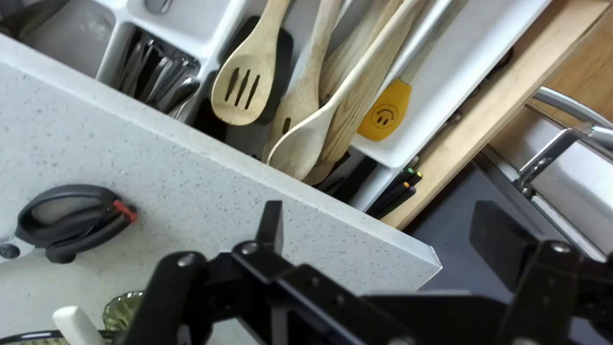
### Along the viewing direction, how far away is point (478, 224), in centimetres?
Its depth is about 15.4 cm.

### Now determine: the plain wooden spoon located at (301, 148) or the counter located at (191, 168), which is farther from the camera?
The plain wooden spoon lies farther out.

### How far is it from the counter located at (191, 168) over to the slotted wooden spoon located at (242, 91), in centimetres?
It's about 10.9 cm.

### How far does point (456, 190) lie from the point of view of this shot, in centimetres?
Looks like 47.0 cm.

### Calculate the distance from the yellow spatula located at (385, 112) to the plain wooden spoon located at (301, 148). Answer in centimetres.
Looks like 13.5 cm.

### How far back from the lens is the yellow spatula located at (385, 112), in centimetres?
Around 47.2 cm.

